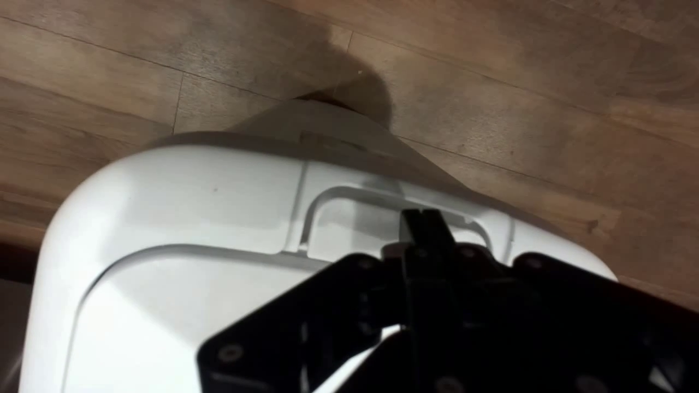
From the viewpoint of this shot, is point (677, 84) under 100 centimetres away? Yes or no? yes
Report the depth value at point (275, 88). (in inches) about 26.3 inches
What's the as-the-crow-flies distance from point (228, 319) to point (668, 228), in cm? about 96.9 centimetres
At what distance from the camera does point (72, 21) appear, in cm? about 62.3 centimetres
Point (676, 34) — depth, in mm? about 699 millimetres
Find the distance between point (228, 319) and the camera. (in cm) about 17.1 centimetres
